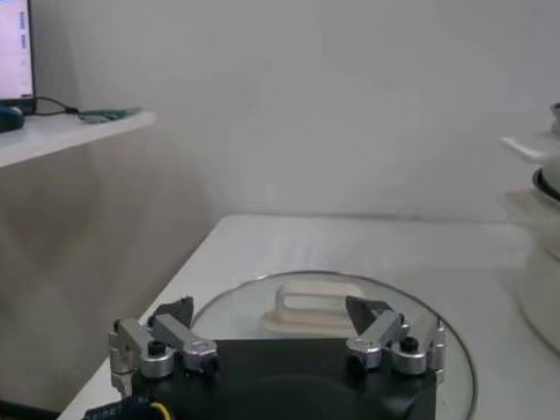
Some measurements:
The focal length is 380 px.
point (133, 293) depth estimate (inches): 34.8
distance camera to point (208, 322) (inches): 17.0
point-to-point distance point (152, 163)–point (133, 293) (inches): 13.0
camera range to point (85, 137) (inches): 17.1
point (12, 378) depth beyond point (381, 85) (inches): 17.4
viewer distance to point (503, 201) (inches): 15.9
